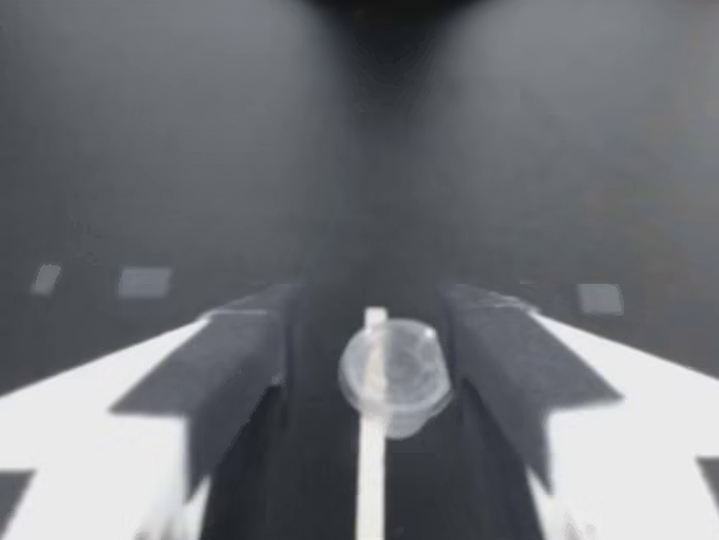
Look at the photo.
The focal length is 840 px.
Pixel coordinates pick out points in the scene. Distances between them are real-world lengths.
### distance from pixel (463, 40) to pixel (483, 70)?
3.3 cm

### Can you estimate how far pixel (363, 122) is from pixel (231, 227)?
10.5 cm

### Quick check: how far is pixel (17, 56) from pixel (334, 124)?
20.2 cm

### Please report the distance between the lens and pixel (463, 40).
52.3 cm

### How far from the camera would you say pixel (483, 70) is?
50.3 cm

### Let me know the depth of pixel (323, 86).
49.2 cm

